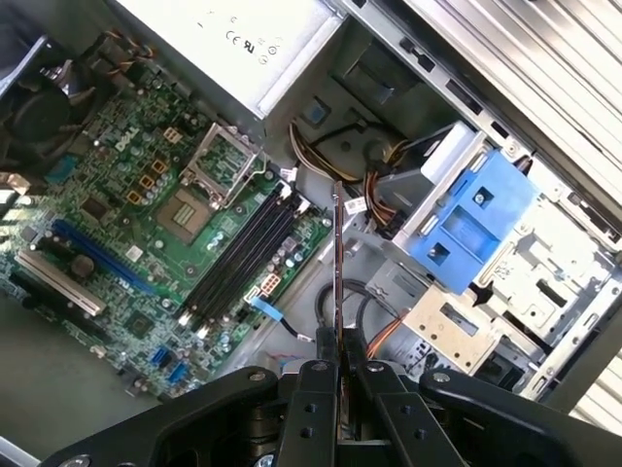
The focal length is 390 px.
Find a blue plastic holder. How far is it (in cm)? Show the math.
Location: (489, 199)
Edges: (431, 273), (514, 166)
Span in pixels = √((514 − 431)² + (273 − 166)²) = 135 px
Actual span ≈ 8.2 cm
Distance = focal length × actual span / span in pixels = 390 × 8.2 / 135 = 23.7 cm
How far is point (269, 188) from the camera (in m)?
0.370
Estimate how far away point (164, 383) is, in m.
0.375
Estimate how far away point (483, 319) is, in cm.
24.6
